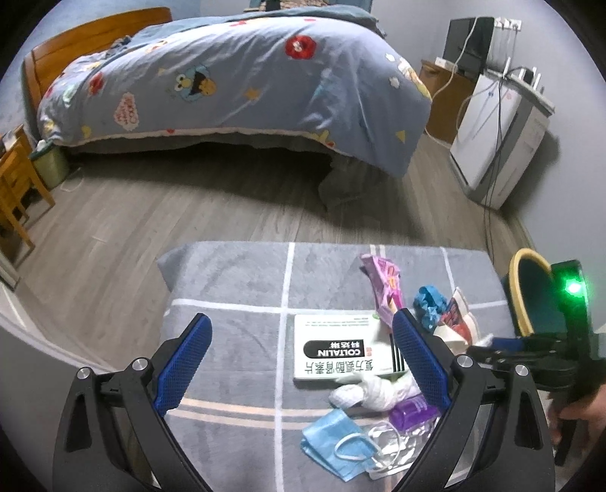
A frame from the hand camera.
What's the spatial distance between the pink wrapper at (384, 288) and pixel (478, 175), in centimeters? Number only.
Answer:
93.6
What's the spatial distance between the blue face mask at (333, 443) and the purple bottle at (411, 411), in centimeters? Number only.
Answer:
8.4
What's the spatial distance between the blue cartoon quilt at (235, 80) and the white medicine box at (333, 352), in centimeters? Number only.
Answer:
64.6
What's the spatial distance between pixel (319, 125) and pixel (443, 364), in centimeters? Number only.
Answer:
56.1
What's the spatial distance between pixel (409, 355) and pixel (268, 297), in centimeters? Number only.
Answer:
20.2
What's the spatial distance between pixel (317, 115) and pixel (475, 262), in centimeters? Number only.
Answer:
47.0
